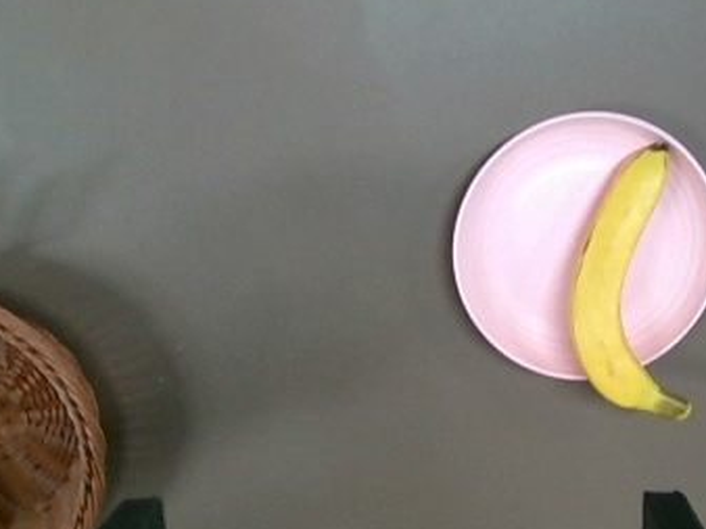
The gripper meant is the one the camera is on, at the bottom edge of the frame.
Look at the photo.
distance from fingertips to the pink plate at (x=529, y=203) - 0.437 m
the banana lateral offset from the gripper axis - 0.123 m to the right
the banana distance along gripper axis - 0.393 m
